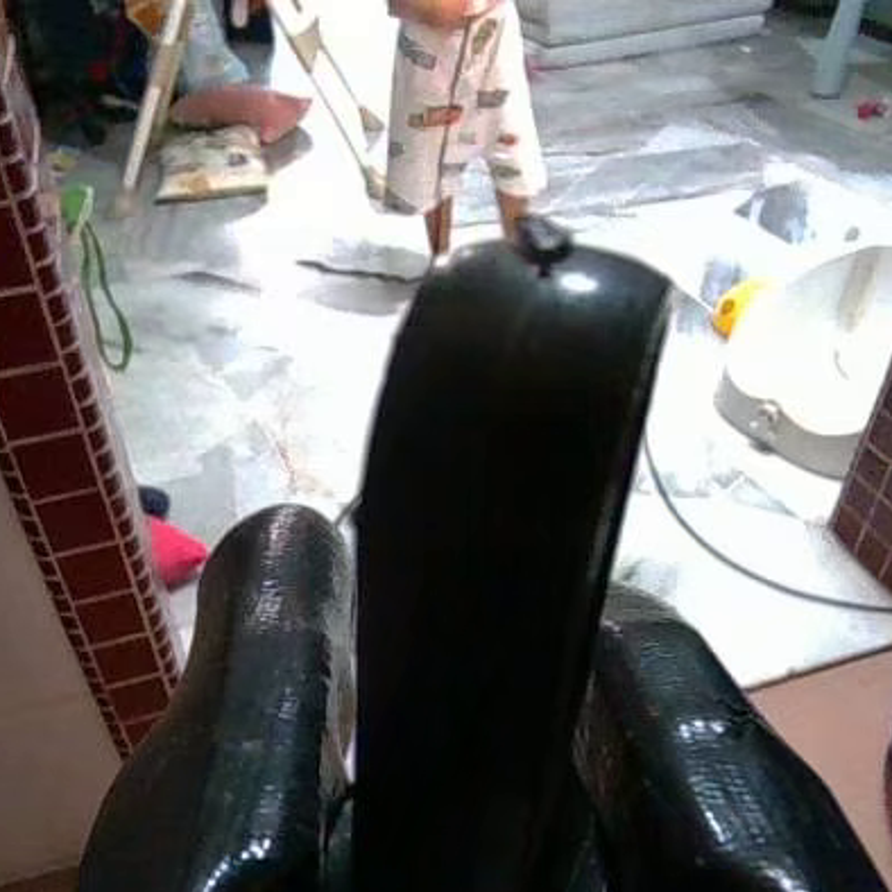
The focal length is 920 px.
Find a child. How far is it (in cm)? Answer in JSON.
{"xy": [462, 89], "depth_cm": 154.4}
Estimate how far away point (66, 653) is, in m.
0.746
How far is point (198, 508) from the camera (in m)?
1.364
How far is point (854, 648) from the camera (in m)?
1.101
